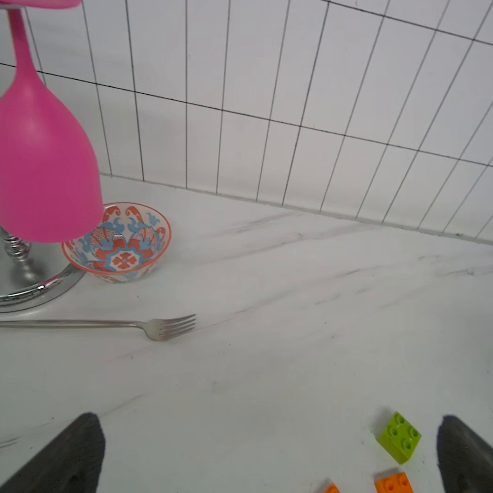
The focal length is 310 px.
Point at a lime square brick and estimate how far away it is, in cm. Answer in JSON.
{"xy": [400, 438], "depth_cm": 32.1}
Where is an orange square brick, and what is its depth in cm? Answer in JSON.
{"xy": [394, 489], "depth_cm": 29.5}
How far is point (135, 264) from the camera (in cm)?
39.9
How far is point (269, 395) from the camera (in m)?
0.341
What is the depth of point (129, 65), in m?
0.464
